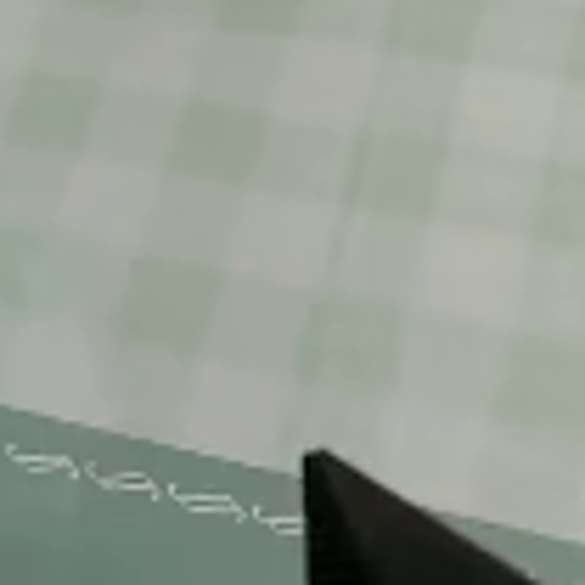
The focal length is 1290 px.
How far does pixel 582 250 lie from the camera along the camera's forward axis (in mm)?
533

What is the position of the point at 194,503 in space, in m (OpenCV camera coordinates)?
(-0.039, 0.083, 0.512)

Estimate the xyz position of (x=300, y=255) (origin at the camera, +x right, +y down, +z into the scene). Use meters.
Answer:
(0.003, -0.015, 0.543)

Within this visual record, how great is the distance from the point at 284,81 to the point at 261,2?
4.3 cm

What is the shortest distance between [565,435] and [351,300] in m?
0.097

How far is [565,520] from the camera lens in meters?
0.499

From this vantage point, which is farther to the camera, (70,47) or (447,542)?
(70,47)

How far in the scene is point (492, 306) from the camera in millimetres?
530

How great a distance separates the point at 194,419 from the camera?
523 millimetres

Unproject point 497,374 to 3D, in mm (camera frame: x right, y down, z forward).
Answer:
(80, 32, 520)

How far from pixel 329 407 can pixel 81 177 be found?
149 mm

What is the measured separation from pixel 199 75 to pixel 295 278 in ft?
0.346

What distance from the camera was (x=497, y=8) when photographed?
57.3 centimetres

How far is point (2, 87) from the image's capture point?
57.9cm

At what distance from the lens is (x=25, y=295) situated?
54.5 cm

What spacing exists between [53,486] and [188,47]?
0.205 m

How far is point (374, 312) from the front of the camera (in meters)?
0.533

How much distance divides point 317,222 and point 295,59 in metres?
0.079

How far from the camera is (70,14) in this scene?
59.0 centimetres
